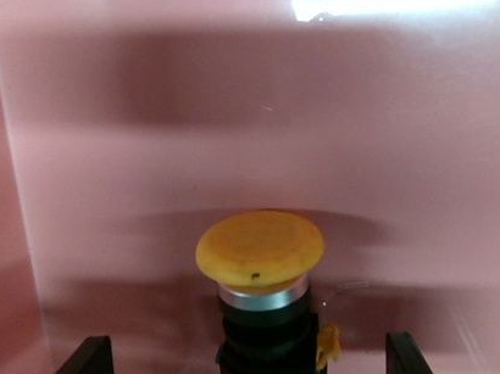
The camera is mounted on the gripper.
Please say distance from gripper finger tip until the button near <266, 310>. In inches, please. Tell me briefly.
Roughly 1.1 inches.

